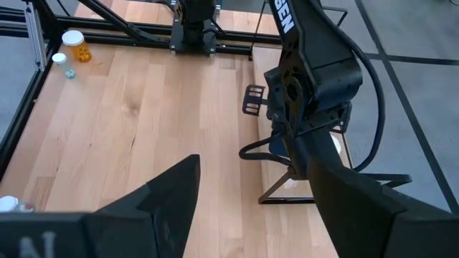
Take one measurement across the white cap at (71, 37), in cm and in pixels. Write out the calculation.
True span ≈ 4.7 cm
Edges: (62, 37), (83, 37)
Span in the image = 83 - 62 = 21 px
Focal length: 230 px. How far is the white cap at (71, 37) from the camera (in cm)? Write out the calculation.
Distance from the camera = focal length * true span / span in the image = 230 * 4.7 / 21 = 51.5 cm
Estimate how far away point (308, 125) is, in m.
0.270
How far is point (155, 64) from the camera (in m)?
0.622
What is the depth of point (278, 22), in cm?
25.9
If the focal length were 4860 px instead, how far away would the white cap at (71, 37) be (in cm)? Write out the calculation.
Distance from the camera = focal length * true span / span in the image = 4860 * 4.7 / 21 = 1087.7 cm
